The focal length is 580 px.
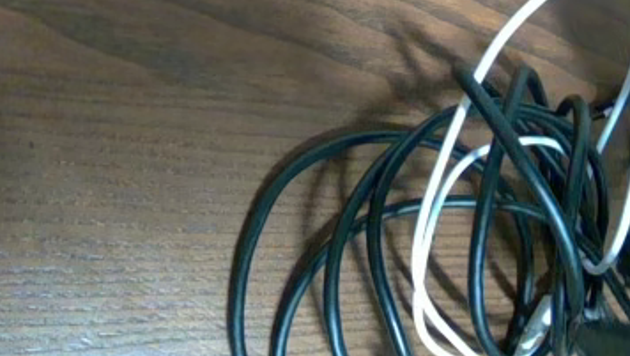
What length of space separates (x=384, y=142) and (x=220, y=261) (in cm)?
6.8

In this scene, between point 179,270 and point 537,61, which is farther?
point 537,61

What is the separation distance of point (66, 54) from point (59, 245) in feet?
0.168

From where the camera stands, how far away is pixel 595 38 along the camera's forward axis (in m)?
0.248

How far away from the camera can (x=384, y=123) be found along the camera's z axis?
0.201 meters

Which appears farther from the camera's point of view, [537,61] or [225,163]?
[537,61]

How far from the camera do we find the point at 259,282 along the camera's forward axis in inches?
7.02

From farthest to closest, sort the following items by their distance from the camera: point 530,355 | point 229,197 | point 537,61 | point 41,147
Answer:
point 537,61 → point 530,355 → point 229,197 → point 41,147

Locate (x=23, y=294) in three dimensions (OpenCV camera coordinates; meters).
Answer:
(-0.076, 0.031, 0.150)

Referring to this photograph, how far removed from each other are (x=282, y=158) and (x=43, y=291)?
0.078 m

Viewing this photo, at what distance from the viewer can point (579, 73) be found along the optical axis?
0.799ft

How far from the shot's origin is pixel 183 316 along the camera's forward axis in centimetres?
16.8

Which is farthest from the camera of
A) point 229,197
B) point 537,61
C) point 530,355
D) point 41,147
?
point 537,61

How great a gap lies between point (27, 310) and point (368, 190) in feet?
0.343

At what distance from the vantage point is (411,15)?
207 millimetres

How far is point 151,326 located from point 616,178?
207 mm

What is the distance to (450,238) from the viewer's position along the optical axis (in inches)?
8.31

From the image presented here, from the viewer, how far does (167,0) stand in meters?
0.171

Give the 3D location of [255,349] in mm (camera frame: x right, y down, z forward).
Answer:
(-18, 54, 176)

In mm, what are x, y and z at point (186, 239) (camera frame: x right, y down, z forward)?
(-38, 18, 169)

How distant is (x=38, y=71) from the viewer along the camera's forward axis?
155mm

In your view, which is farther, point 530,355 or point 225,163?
point 530,355

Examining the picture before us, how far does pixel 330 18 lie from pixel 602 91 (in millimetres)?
134
